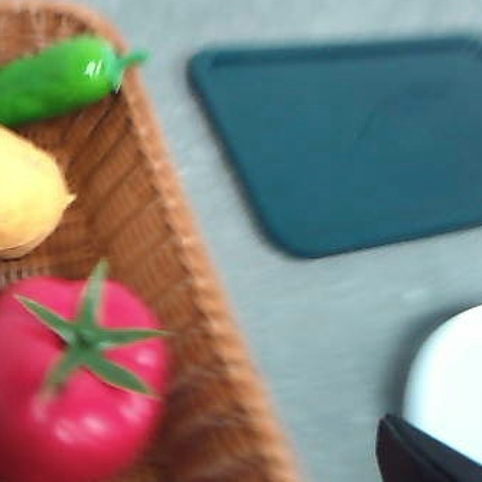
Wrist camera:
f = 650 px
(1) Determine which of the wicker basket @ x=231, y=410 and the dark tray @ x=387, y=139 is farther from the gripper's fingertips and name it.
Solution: The dark tray
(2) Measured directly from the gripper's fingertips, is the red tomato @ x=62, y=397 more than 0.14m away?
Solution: No
